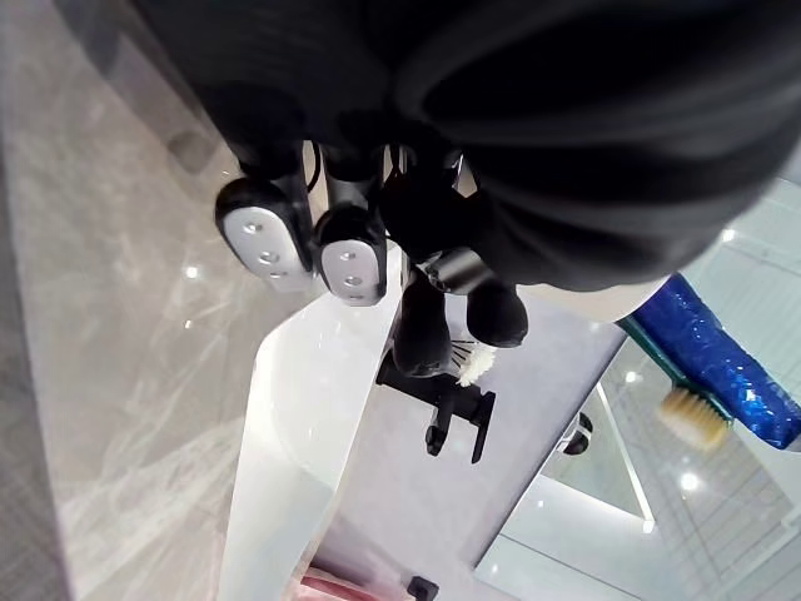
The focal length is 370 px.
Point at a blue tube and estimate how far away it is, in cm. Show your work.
Pixel: (688, 332)
Opposite edges: (702, 387), (743, 350)
Span in the image = √((743 - 702)² + (387 - 350)²) = 55 px
True span ≈ 2.0 cm
Depth = focal length · true span / span in the image = 370 · 2.0 / 55 = 13.5 cm
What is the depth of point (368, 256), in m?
0.09
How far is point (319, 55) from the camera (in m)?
0.05
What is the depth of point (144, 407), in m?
0.11
